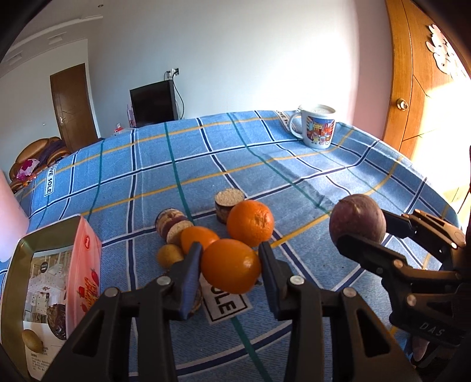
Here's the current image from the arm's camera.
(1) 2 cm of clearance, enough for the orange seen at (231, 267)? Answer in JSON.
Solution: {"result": false}
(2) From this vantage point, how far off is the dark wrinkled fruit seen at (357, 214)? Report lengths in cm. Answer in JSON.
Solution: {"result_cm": 10.0}
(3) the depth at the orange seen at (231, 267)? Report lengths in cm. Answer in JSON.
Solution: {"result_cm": 10.0}
